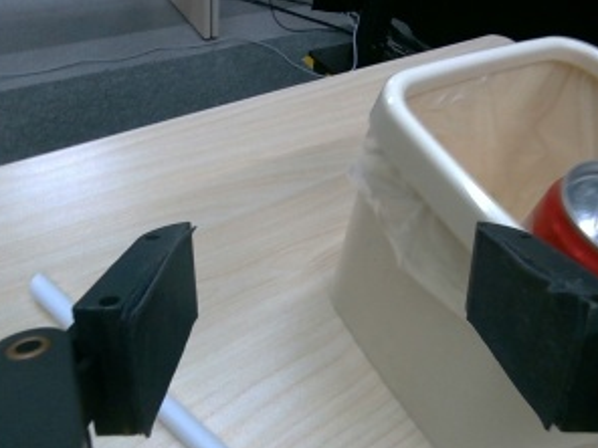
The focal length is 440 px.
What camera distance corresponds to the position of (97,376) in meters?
0.068

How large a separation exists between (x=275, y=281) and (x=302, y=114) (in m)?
0.181

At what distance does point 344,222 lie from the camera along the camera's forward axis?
0.330m

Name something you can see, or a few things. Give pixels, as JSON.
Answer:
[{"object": "tube", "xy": [164, 408]}]

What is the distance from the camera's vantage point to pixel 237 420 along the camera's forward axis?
0.233 metres

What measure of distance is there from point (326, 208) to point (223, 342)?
129 mm

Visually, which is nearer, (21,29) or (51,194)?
(51,194)

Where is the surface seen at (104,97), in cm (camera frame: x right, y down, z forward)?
(-60.4, -39.1, 135.3)

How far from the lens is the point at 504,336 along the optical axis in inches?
3.44

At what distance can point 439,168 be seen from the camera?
153 millimetres

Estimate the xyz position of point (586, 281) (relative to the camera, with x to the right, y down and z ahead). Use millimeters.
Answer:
(49, 10, 73)

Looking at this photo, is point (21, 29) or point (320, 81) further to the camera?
point (21, 29)

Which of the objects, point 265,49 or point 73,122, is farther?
point 265,49

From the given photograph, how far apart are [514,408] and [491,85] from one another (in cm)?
15.6

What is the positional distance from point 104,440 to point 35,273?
11.3 cm

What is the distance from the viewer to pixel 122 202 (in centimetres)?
31.1

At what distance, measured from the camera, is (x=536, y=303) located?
0.077m

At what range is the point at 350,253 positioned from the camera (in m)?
0.242
